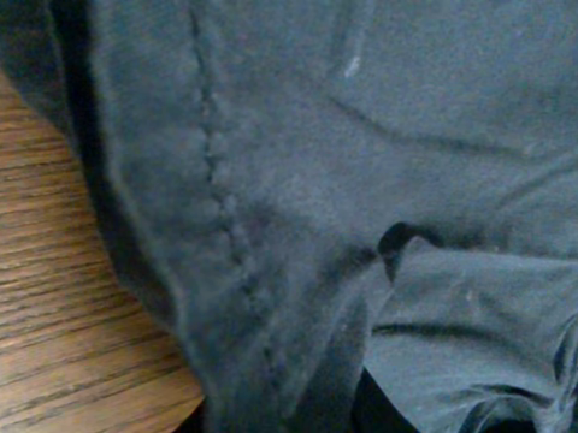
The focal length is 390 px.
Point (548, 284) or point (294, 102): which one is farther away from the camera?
Point (548, 284).
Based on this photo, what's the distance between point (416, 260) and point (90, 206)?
8.1 cm.
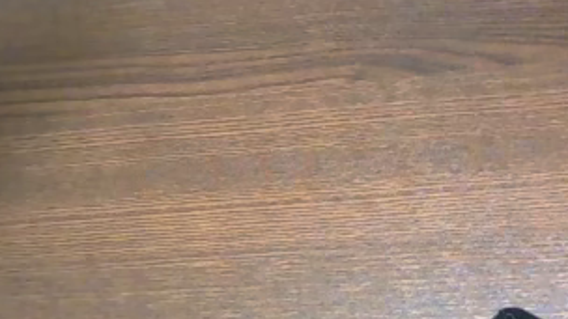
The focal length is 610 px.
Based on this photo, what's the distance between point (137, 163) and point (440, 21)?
21.2 cm.
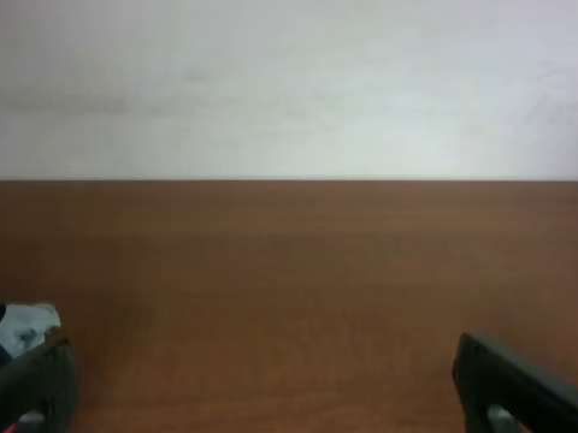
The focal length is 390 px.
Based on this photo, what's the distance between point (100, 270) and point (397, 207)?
43.8 cm.
